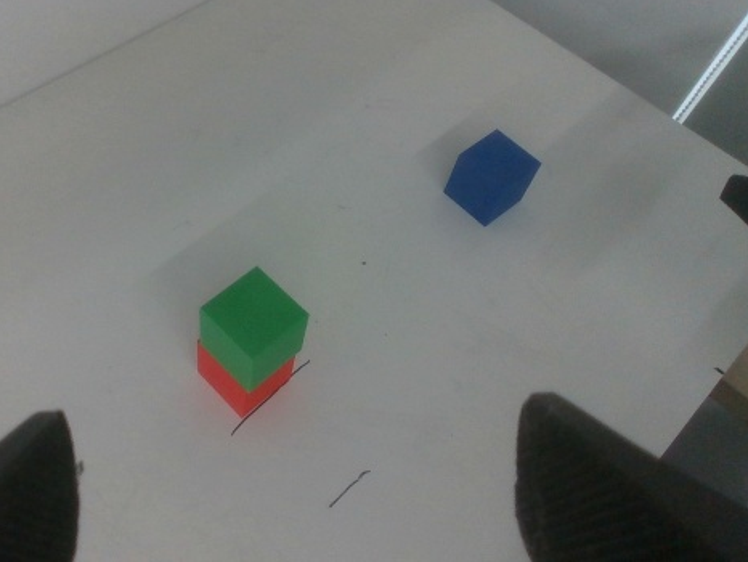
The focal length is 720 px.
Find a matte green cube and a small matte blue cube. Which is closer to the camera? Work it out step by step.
Matte green cube: pixel (252, 318), depth ≈ 44.8 cm
Small matte blue cube: pixel (495, 167), depth ≈ 60.7 cm
Depths: 44.8 < 60.7
Closer to the camera: matte green cube
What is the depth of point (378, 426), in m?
0.531
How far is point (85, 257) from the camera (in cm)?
60.3
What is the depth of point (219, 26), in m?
0.777
